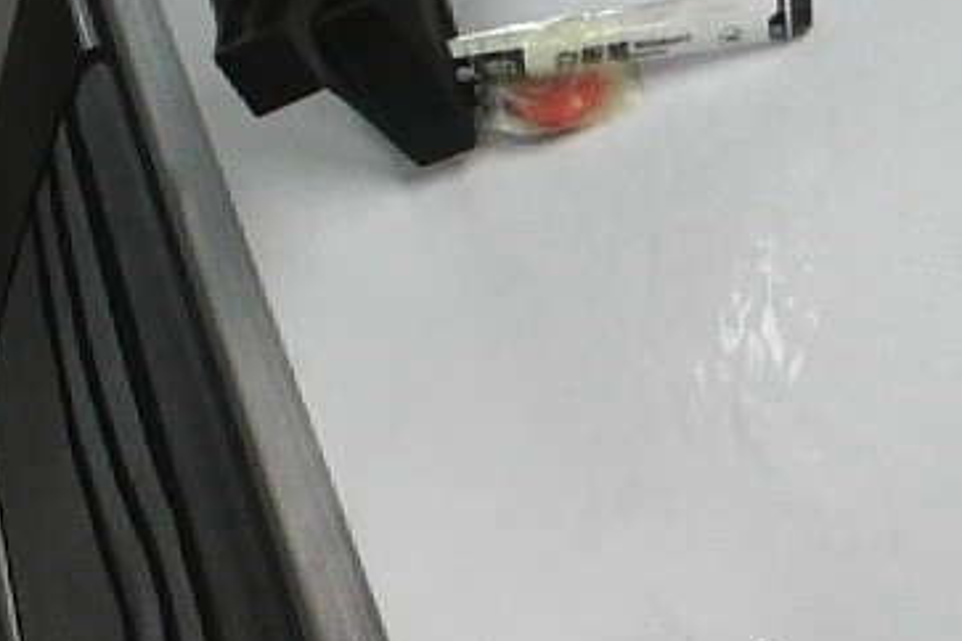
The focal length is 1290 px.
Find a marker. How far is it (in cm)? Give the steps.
Pixel: (679, 27)
Endpoints: (456, 64), (812, 8)
Span in pixels = √((812 − 456)² + (64 − 8)²) = 360 px
Physical span ≈ 10.0 cm
Depth = focal length × physical span / span in pixels = 1290 × 10.0 / 360 = 35.8 cm
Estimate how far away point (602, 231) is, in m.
0.37
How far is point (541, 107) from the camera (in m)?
0.39
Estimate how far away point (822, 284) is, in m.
0.33
